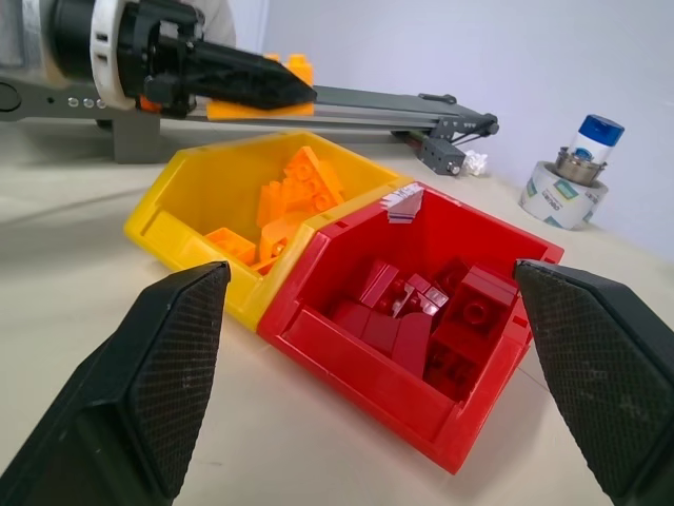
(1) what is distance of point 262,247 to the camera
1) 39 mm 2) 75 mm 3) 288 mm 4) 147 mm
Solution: 3
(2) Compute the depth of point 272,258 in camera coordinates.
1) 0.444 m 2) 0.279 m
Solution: 2
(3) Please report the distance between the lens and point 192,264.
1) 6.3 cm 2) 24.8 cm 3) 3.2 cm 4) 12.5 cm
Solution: 2
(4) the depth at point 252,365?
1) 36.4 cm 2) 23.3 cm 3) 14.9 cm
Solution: 2
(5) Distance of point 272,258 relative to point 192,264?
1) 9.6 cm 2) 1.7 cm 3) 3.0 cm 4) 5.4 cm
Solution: 4
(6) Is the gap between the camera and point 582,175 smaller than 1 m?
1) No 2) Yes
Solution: 2
